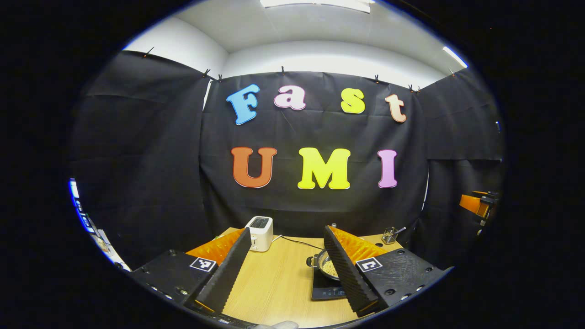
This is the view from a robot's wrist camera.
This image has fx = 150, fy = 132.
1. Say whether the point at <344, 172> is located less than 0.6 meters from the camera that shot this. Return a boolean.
False
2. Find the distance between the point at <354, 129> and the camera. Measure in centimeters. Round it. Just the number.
80
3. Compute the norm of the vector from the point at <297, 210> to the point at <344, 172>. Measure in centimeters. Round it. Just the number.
38
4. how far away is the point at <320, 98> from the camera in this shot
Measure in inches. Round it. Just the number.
32
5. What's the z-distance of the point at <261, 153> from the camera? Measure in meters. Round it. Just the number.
0.86
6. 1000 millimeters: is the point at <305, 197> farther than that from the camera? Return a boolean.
False
